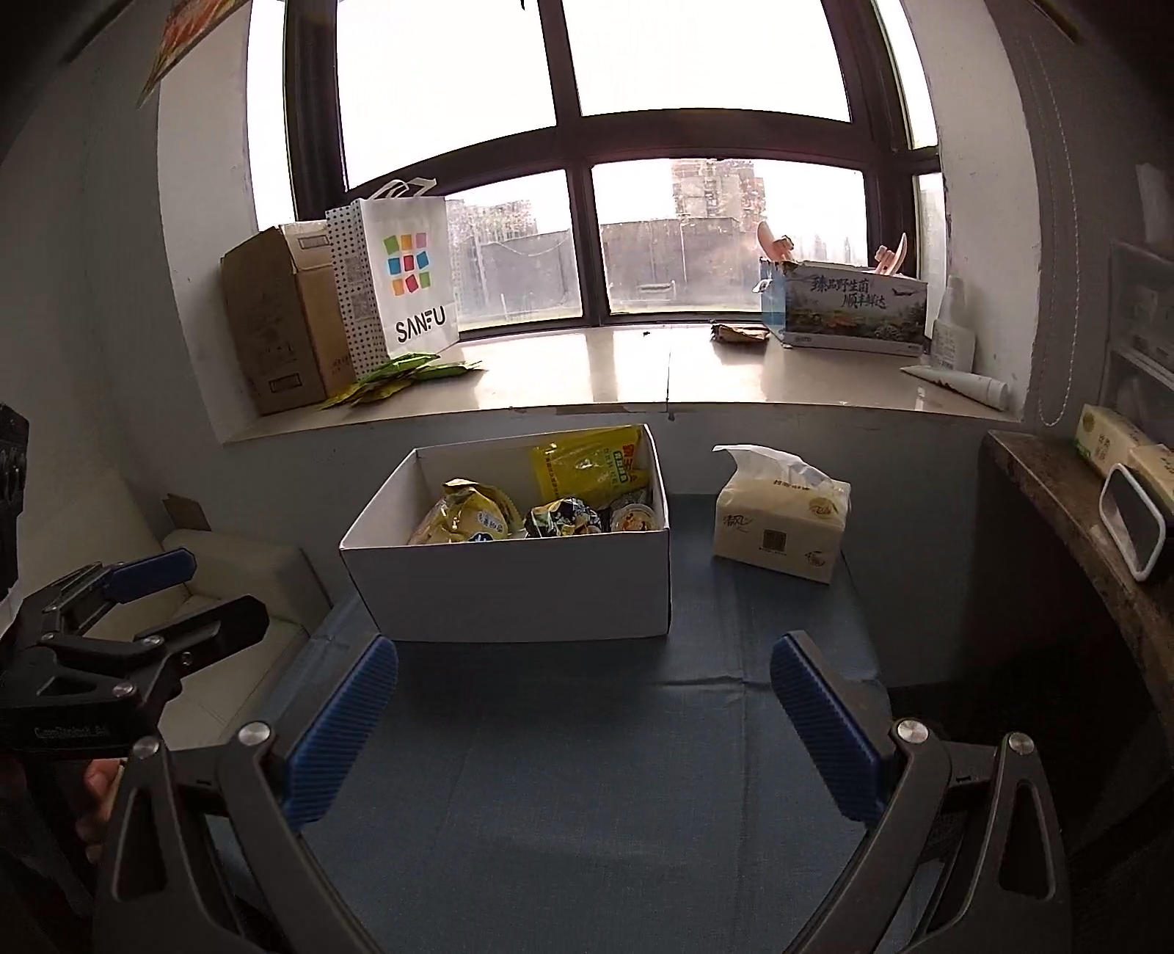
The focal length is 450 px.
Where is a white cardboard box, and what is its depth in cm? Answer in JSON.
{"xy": [605, 584], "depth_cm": 36.3}
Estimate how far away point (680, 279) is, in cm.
95.4
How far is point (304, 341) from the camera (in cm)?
73.6
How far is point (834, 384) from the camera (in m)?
0.546
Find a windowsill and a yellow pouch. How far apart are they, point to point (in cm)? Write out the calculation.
Windowsill: at (621, 365), depth ~ 69.1 cm
Yellow pouch: at (588, 465), depth ~ 49.5 cm
Gap across the image ~ 18.8 cm
Depth gap = 69.1 - 49.5 = 19.6 cm
Straight-line distance = sqrt(gap across the image**2 + depth gap**2) = sqrt(18.8**2 + 19.6**2) = 27.2 cm
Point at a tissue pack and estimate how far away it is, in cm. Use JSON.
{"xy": [780, 511], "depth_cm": 40.8}
